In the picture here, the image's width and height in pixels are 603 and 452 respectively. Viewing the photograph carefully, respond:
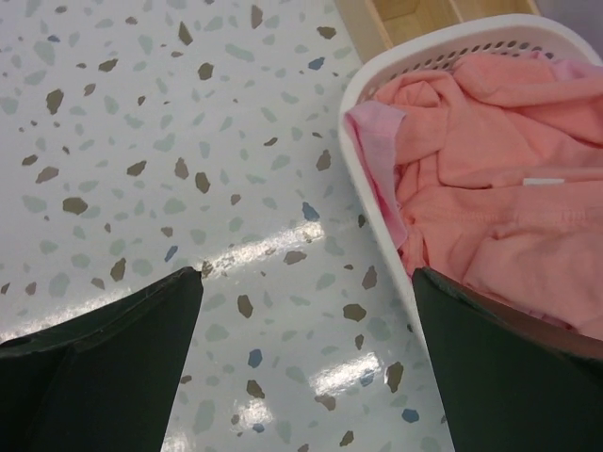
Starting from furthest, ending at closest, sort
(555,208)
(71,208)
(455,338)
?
(71,208) > (555,208) > (455,338)

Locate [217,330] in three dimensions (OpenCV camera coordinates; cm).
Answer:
(-8.0, 8.6, 32.1)

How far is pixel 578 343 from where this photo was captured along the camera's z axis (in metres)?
0.07

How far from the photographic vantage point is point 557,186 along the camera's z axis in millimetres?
248

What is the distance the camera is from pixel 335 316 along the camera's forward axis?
0.33 m

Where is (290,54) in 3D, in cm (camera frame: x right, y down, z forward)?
(-1.9, -18.0, 37.3)

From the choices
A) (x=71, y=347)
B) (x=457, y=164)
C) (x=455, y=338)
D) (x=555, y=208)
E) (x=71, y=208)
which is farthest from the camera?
(x=71, y=208)

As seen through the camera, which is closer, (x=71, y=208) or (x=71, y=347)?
(x=71, y=347)

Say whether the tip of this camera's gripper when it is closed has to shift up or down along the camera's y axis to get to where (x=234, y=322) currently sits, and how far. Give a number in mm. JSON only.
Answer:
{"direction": "down", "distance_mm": 61}

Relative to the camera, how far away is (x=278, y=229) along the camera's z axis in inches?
13.45

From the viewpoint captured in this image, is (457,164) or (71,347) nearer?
(71,347)

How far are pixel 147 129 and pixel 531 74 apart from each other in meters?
0.34

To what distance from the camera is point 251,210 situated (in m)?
0.34

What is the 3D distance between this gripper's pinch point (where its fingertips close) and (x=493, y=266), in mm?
160

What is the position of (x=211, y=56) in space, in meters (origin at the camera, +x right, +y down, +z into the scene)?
(-0.096, -0.174, 0.363)

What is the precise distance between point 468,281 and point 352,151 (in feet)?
0.40

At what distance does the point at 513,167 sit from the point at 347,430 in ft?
0.84

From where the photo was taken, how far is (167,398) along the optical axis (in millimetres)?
116

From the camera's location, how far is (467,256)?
0.892 feet

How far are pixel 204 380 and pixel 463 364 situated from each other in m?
0.26

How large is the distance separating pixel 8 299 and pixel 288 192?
0.25 m

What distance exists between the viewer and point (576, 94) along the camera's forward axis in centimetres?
28.0

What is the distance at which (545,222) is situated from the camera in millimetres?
246

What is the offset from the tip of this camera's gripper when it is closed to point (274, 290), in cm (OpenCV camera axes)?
(-2.9, 3.5, 18.2)

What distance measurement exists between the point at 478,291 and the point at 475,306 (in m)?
0.17

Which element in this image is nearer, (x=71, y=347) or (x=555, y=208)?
(x=71, y=347)

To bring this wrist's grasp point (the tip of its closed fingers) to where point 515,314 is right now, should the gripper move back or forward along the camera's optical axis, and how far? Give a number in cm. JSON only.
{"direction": "back", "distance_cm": 5.5}
